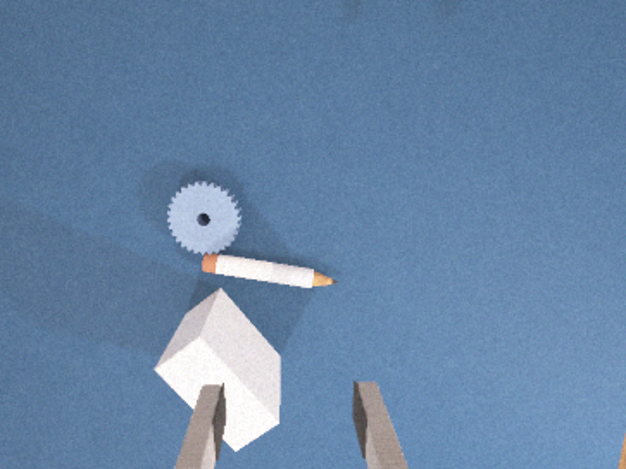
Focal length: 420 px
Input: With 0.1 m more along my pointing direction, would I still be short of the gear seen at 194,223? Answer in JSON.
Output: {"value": true}
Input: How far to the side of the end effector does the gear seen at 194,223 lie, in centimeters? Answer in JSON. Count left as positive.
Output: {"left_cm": 6.8}
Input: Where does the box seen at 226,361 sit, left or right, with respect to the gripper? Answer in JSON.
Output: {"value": "left"}
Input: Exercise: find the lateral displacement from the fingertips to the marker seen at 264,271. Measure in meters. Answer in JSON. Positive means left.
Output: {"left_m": 0.017}
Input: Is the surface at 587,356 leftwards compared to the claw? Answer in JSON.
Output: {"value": false}
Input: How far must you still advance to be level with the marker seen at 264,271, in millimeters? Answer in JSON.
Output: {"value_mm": 184}
